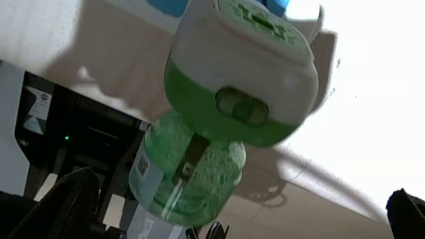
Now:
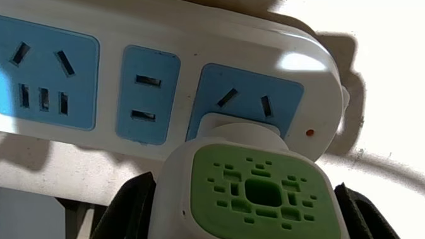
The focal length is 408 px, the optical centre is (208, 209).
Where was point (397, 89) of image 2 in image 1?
[370, 38]
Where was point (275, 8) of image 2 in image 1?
out of view
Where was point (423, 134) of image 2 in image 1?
[383, 83]
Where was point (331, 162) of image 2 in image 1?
hidden
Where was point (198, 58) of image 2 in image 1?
out of view
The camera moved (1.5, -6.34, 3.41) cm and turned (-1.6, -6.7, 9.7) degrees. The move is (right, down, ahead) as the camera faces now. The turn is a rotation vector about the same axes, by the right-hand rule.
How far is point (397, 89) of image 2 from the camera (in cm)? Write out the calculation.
Match in image 1: (370, 38)
Lens distortion: small
Without the rotation = (370, 38) rotated by (1.6, 6.7, -9.7) degrees = (396, -16)
Shift in y = -16 - 89 = -105 px
Pixels from centre = -16 - 209 = -225 px
Depth = (focal length × move down - pixels from centre × move ahead) / shift = (408 × (-6.34) - (-225) × 3.41) / (-105) = (-2586.72 - (-767.25)) / (-105) = -1819.47 / (-105) = 17.3 cm
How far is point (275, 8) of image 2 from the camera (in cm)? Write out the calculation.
Match in image 1: out of view, so can't triangulate
Estimated depth ≈ 14.9 cm
